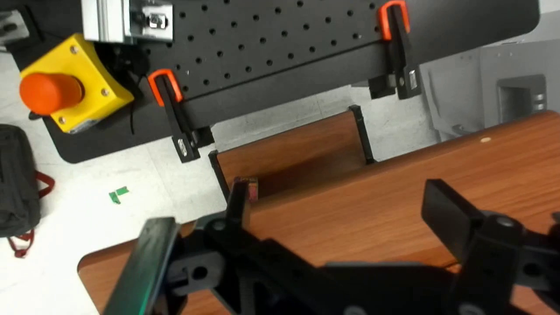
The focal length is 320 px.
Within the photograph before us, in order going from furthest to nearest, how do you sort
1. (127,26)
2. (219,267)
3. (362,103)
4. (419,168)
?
(362,103)
(419,168)
(127,26)
(219,267)

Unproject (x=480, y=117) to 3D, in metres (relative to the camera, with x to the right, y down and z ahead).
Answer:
(0.507, -0.104, 0.815)

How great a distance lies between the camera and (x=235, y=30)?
36.7cm

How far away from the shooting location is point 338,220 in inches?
15.07

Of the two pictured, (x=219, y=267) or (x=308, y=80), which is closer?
(x=219, y=267)

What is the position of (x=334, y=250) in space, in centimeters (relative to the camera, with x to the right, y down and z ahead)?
(6.6, 11.1, 39.0)

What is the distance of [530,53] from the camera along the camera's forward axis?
59.8 cm

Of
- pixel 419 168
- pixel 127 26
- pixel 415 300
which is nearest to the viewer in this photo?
pixel 415 300

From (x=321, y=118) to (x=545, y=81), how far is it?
64.6 cm

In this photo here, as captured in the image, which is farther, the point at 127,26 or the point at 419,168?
the point at 419,168

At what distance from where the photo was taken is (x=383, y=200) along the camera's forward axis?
0.381m

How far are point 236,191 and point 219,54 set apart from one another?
27.9cm

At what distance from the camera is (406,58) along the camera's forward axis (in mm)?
355

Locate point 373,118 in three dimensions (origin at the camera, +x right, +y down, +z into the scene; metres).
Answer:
(0.328, -0.143, 1.133)

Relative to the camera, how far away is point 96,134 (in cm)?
39.7

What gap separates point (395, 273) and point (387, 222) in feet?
1.025

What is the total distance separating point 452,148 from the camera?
372mm

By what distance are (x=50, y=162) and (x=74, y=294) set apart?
1.789 feet

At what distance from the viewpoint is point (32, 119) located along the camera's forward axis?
0.391 metres

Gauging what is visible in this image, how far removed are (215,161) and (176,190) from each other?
0.675 feet

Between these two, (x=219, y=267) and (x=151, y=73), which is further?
(x=151, y=73)

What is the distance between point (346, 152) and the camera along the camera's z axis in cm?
110.4

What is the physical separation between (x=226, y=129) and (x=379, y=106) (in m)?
0.541
